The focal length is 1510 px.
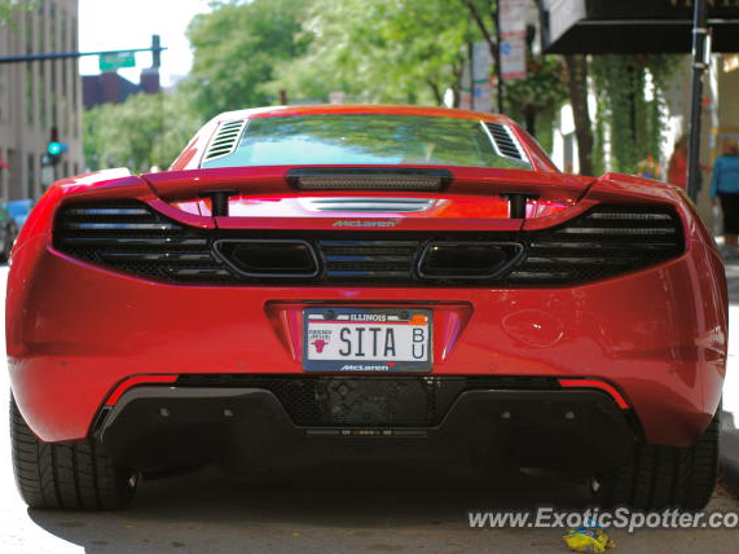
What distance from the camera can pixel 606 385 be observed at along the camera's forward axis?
4.21 meters

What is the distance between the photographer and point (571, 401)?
4185 millimetres

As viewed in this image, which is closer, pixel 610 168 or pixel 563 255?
pixel 563 255

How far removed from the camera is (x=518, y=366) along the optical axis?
13.6ft

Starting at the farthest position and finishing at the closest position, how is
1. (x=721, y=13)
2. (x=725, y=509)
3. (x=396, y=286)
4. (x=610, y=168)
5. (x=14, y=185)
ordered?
(x=14, y=185), (x=610, y=168), (x=721, y=13), (x=725, y=509), (x=396, y=286)

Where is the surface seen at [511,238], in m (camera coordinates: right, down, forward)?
(0.40, -0.11, 4.20)

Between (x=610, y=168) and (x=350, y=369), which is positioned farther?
(x=610, y=168)

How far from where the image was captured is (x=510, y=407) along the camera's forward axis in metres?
4.18

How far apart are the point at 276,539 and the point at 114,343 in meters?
0.76

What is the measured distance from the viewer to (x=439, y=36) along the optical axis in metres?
36.3

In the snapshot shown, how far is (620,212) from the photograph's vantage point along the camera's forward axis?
4.30 meters

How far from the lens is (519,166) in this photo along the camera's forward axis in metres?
5.17

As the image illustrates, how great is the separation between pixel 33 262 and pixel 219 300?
60 centimetres

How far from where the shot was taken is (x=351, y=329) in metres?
4.14

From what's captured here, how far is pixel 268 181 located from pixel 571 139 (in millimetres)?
42830

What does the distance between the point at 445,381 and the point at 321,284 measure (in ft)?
1.44

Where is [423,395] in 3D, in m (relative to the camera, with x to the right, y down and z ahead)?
(0.15, 0.33, 4.22)

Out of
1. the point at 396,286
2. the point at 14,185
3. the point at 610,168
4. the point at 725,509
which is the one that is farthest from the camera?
the point at 14,185

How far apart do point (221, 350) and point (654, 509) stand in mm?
1510

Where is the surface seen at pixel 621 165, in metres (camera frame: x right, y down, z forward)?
(3.79, -1.68, 22.68)

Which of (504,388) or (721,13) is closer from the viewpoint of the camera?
(504,388)

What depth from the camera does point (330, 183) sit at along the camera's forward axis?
14.0 feet

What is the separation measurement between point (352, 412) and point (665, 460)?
1050 millimetres
